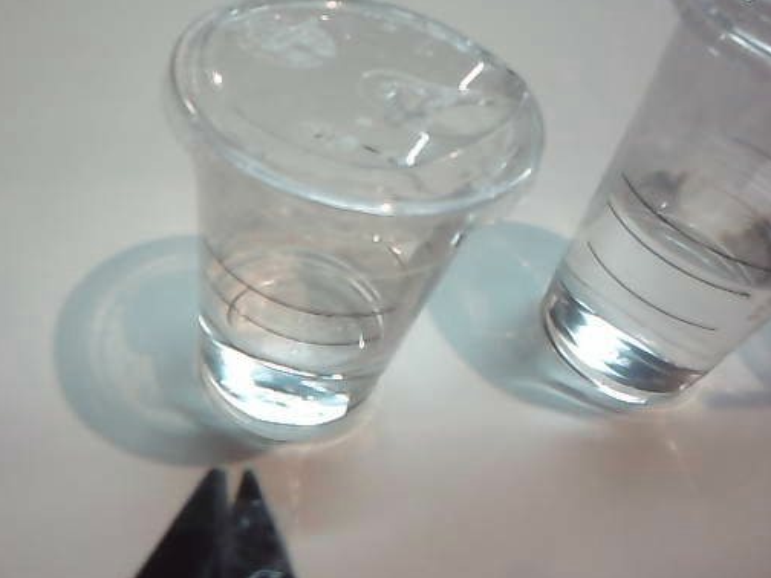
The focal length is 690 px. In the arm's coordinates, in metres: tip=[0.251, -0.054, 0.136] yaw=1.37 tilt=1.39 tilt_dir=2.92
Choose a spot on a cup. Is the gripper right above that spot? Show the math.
Cup: at (664, 279)
Where the gripper would land: below the picture
Offset right in the picture ~ 0.137 m
Offset up in the picture ~ 0.119 m
Picture right, in the arm's axes = (cos(yaw), sin(yaw)) = (cos(1.37), sin(1.37)) = (0.199, 0.980)
Picture up, in the arm's axes = (-sin(yaw), cos(yaw)) = (-0.980, 0.199)
Move = offset right * picture right + offset up * picture up = 0.137 * (0.199, 0.980) + 0.119 * (-0.980, 0.199) = (-0.089, 0.158) m
New position = tip + move = (0.251, -0.054) + (-0.089, 0.158) = (0.162, 0.104) m
Length of the move = sqrt((-0.089)**2 + 0.158**2) = 0.181 m
Lined up (within 0.02 m)? 0.181 >= 0.02, so no
